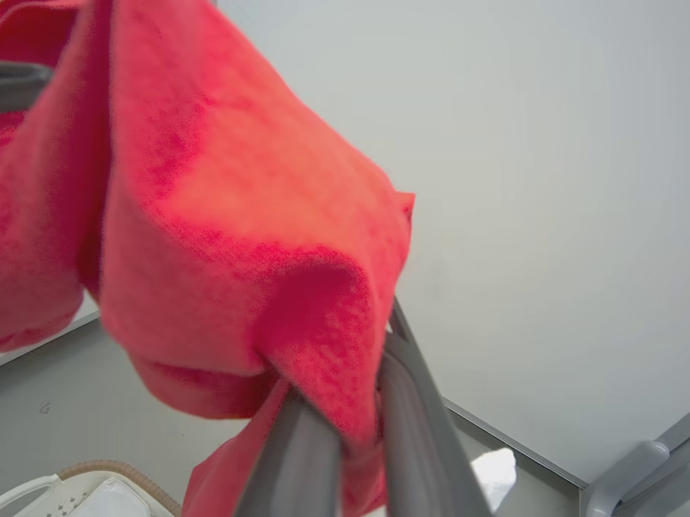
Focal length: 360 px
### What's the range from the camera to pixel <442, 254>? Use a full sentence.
The z-distance from the camera to pixel <442, 254> is 0.580 metres.

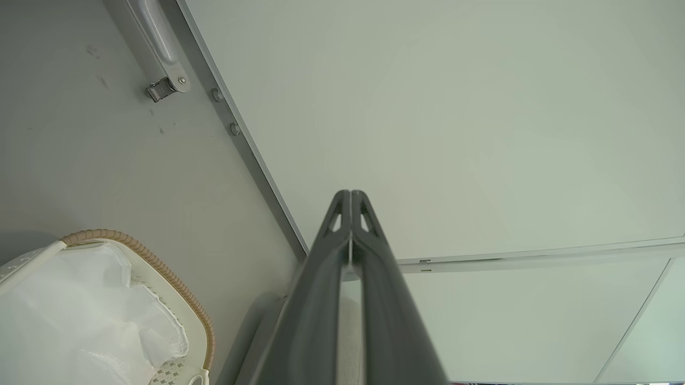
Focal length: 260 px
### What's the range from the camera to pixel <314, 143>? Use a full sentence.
The z-distance from the camera to pixel <314, 143> is 0.689 metres.

